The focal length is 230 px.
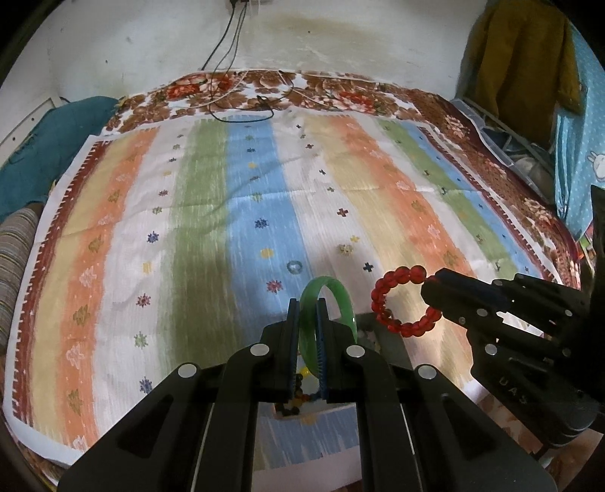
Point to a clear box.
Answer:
(393, 341)

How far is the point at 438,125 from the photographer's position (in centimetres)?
83.9

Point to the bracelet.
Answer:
(382,299)

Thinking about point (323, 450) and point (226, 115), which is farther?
point (226, 115)

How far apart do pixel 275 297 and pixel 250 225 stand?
0.133 meters

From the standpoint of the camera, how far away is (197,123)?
1.840ft

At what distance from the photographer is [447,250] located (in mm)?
402

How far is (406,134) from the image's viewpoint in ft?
2.323

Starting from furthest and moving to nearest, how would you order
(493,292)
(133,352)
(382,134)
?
(382,134)
(133,352)
(493,292)

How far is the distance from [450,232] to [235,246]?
1.416 ft

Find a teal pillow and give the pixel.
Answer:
(45, 151)

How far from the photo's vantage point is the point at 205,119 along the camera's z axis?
0.583 metres

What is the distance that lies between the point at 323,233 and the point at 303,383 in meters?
0.231

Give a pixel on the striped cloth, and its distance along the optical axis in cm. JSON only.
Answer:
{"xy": [246, 197], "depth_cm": 40.6}

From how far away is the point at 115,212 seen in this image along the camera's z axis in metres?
0.341

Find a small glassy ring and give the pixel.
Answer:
(294, 267)

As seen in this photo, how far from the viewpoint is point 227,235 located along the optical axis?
35.2 cm

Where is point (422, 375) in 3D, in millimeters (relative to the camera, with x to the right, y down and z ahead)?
(37, 40, 59)

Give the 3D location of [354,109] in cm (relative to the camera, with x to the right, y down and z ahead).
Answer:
(18.2, -52.9, 75.0)

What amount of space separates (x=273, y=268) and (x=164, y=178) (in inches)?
12.73

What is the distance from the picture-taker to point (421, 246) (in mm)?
396

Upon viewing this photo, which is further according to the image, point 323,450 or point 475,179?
point 475,179

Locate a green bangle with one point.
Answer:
(340, 299)
